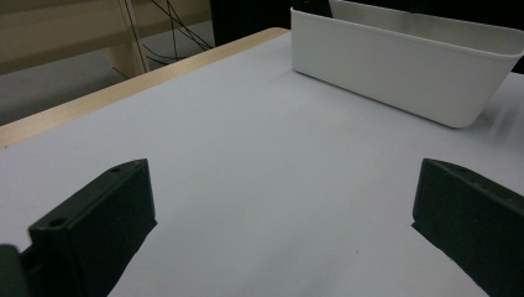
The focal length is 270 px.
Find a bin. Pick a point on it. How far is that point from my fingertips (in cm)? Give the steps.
Where the fingertips would meet: pixel (284, 166), depth ≈ 11.4 cm
Bin: pixel (402, 68), depth ≈ 32.4 cm
Ahead = object depth - fingertip depth = 32.4 - 11.4 = 21.0 cm
Right of the fingertips ≈ 16.1 cm
Down from the fingertips ≈ -10.4 cm
Straight-line distance = sqrt(ahead^2 + right^2 + down^2) = sqrt(21.0^2 + 16.1^2 + (-10.4)^2) = 28.4 cm
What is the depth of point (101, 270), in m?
0.063
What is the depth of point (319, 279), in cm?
19.2
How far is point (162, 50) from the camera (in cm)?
201.0
